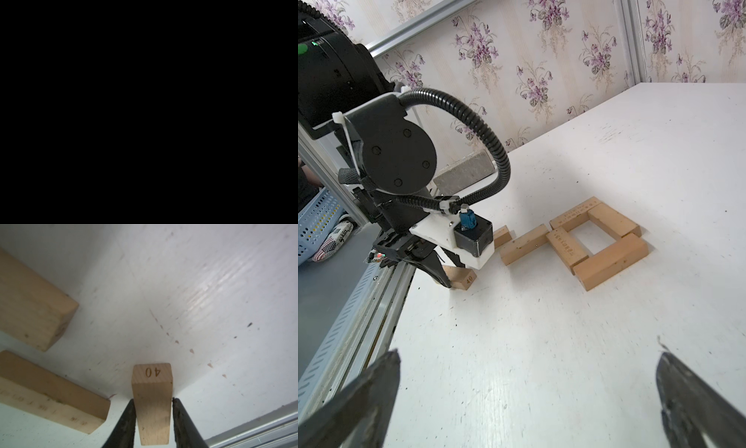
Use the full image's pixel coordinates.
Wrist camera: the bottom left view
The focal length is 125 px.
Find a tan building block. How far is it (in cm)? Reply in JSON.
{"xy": [151, 379], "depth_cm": 7.3}
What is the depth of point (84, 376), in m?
0.086
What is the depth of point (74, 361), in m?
0.080
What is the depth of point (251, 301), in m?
0.062
